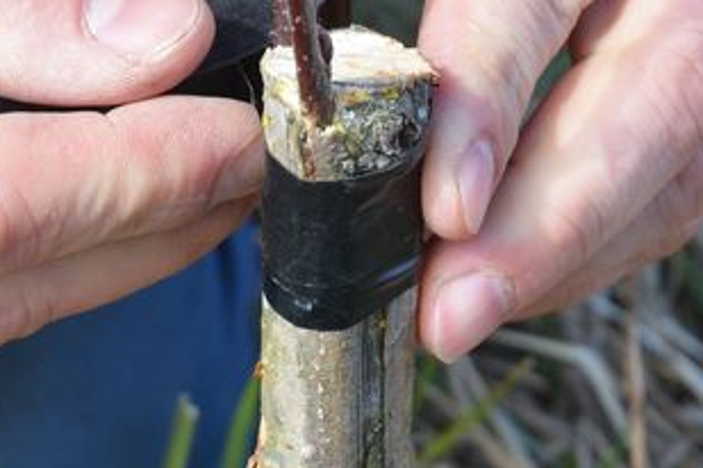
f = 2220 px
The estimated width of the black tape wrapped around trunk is 2.2 centimeters.
